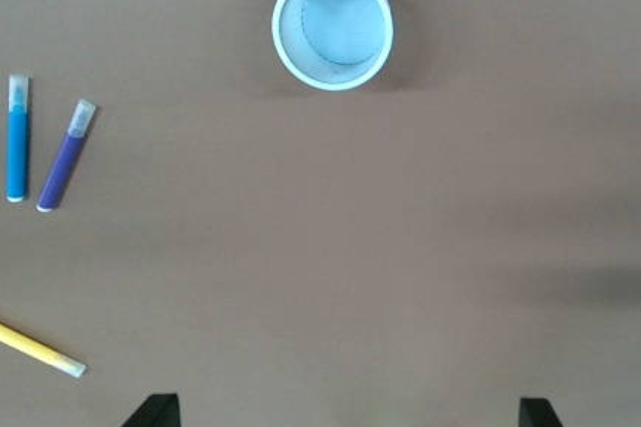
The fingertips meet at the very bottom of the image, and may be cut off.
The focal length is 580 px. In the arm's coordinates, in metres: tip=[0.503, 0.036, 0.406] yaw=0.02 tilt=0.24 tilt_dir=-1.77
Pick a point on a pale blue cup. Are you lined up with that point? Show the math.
Pale blue cup: pixel (333, 24)
Going straight down, the gripper lands at: (401, 114)
Gap right in the image ~ -0.061 m
Gap up in the image ~ 0.084 m
Image right, in the arm's axes = (cos(yaw), sin(yaw)) = (cos(0.02), sin(0.02)) = (1.000, 0.020)
Image up, in the arm's axes = (-sin(yaw), cos(yaw)) = (-0.020, 1.000)
Move = gap right * image right + gap up * image up = -0.061 * (1.000, 0.020) + 0.084 * (-0.020, 1.000) = (-0.063, 0.083) m
Goal = tip + move = (0.503, 0.036) + (-0.063, 0.083) = (0.440, 0.119) m
Distance to move = sqrt((-0.063)**2 + 0.083**2) = 0.104 m
Lined up (within 0.02 m)? 0.104 >= 0.02, so no
